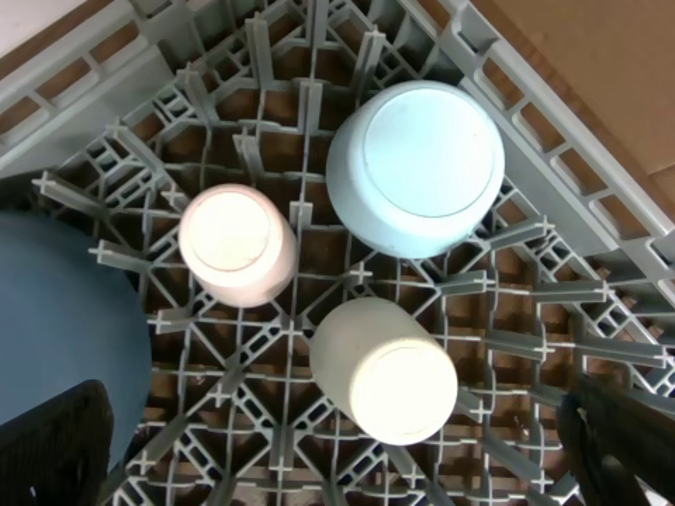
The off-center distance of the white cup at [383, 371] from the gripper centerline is 27 millimetres to the right.
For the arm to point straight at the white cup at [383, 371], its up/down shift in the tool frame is 78 millimetres down.
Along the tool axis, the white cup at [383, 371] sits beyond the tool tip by 110 millimetres.
